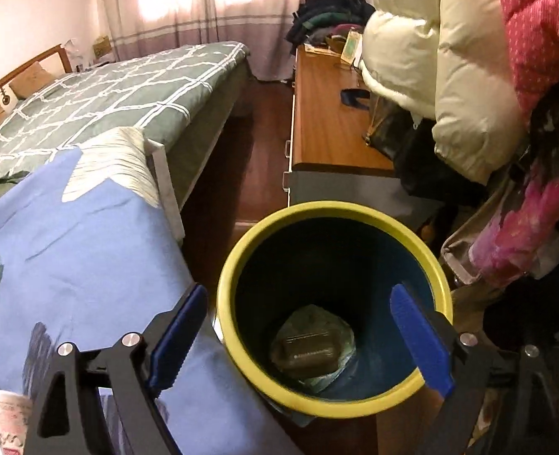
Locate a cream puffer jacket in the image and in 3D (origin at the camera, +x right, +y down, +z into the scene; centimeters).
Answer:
[436,49], at (16.4, -18.9, 18.5)

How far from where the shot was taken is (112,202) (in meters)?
0.227

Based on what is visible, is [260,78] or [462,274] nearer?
[462,274]

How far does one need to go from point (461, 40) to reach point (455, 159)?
13.1 cm

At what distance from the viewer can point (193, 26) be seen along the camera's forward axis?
2.036 m

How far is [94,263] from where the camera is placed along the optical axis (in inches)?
7.25

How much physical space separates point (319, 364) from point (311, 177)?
0.398 meters

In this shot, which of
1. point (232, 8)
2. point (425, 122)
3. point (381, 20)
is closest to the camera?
point (381, 20)

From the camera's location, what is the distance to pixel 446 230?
0.433 metres

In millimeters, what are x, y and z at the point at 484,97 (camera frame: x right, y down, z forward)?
(189, -121, 159)

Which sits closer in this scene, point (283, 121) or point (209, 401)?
point (209, 401)

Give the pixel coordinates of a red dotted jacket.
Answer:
(549,15)

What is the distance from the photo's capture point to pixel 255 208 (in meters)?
1.406

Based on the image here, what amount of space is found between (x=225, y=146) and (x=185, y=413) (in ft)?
6.078

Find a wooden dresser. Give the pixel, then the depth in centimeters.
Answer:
[328, 120], 71.4 centimeters

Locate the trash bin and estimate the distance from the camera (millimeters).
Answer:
(232, 278), 237 millimeters

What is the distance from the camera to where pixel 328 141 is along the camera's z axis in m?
0.633

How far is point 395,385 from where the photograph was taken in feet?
0.602

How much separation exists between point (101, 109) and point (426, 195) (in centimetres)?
125.5

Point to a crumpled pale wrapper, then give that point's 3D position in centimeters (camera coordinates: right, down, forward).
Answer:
[313,320], at (5.7, 16.3, 42.9)

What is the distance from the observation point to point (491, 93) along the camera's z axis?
0.152m

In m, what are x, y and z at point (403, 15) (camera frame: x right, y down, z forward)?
(0.144, -0.254, 0.201)

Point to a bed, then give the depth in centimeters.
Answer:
[123, 86], 106.9 centimeters
